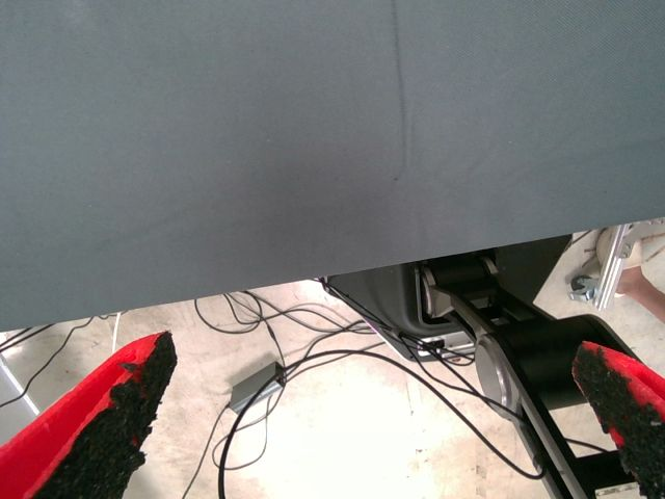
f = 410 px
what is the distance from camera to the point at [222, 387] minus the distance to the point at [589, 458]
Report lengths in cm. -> about 96 cm
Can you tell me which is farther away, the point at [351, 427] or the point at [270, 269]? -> the point at [351, 427]
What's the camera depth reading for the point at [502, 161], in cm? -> about 28 cm
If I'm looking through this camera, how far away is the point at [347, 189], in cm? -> about 28 cm
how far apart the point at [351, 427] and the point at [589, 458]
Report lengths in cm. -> about 122 cm
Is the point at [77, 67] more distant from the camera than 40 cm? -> no
